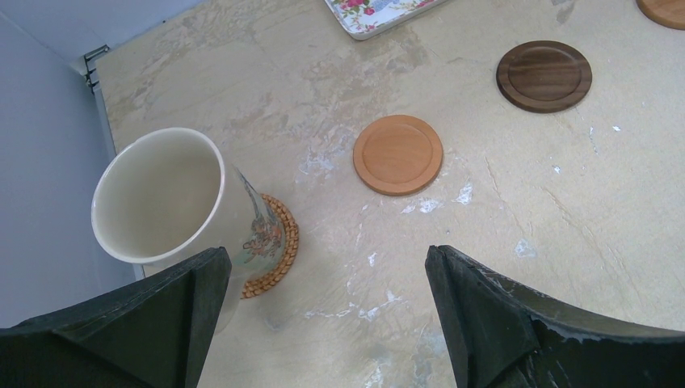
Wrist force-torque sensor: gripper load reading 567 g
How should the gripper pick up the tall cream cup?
Grip it gently around its sides and keep it upright so it doesn't tip or break.
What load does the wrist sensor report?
The wrist sensor reports a load of 567 g.
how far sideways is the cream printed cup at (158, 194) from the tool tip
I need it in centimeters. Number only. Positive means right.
-13.5
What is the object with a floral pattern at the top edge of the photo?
It appears to be a tray with pink flowers on a white background.
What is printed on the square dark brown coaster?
It's round, and nothing is printed on it.
